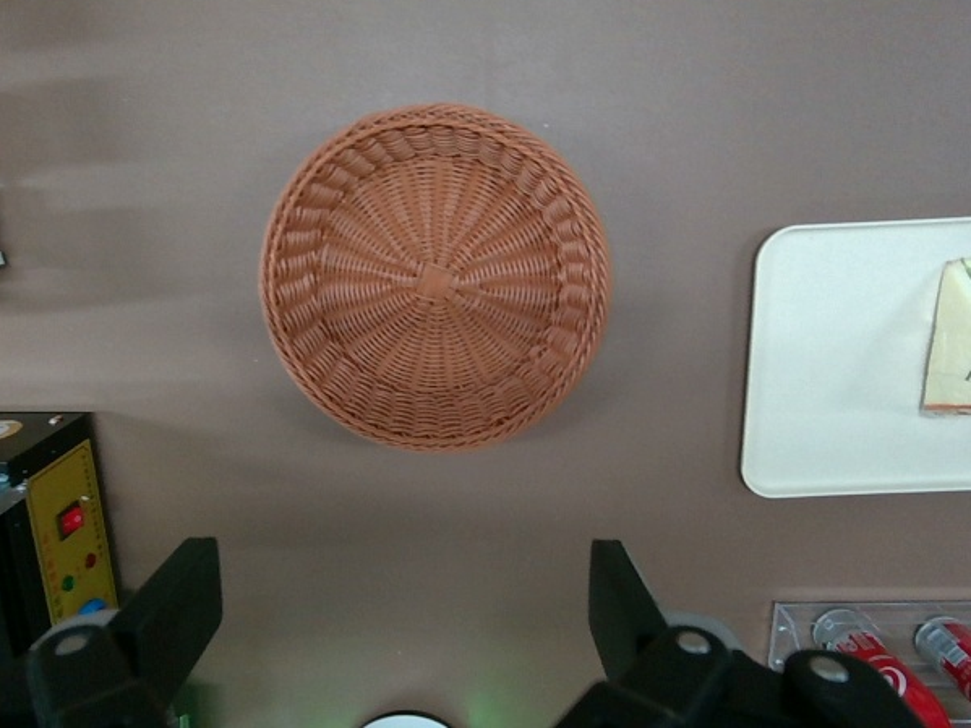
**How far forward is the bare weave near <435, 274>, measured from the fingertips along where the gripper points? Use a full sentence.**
Looking down the gripper's axis, the fingertips are behind the bare weave near <435, 274> by 16.5 inches.

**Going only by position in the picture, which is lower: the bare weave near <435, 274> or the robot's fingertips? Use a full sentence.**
The robot's fingertips are lower in the picture.

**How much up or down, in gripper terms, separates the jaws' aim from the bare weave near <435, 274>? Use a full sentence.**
In the gripper frame, the vertical correction needed to align with the bare weave near <435, 274> is 1.9 inches up.

